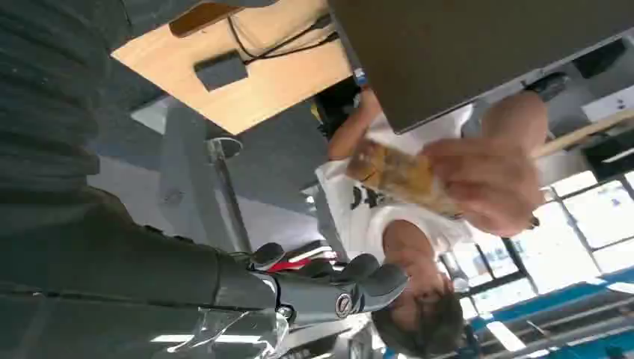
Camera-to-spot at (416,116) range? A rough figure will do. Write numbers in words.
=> Thirty centimetres.
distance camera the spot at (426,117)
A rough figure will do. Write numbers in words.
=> Twenty-nine centimetres.
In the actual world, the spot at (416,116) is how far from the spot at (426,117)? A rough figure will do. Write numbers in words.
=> One centimetre.
